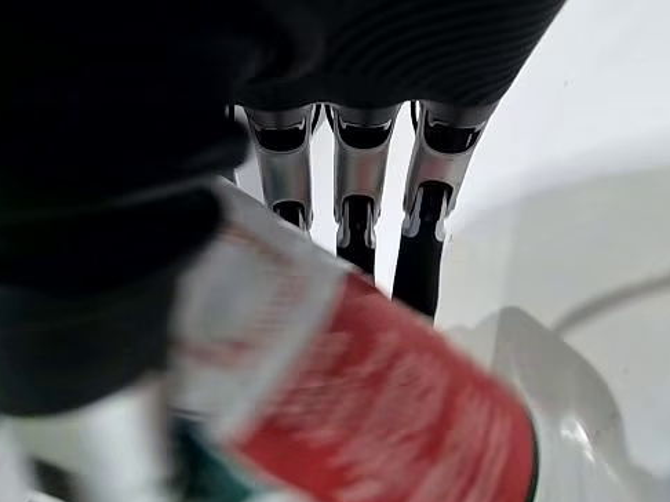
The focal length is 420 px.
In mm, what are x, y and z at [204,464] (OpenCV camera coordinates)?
(-19, 31, 61)

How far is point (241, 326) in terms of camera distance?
68 mm

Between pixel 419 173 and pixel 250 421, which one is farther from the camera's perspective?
pixel 419 173

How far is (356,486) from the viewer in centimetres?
6.1

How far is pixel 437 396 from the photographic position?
0.230 feet

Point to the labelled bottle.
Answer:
[371,430]

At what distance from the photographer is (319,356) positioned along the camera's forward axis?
2.70 inches

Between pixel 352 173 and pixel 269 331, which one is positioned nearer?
pixel 269 331

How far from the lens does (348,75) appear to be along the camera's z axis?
0.205ft

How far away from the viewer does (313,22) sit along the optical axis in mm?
49

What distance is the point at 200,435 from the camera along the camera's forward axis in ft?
0.204

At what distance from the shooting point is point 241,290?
2.71 inches

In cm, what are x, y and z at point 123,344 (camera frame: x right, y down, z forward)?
(-2.8, 1.2, 5.5)

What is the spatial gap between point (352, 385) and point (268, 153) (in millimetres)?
81

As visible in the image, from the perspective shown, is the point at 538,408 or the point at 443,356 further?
the point at 538,408

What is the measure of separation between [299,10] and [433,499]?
70mm

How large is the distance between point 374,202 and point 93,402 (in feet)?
0.311

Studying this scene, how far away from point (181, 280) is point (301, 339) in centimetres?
2.1
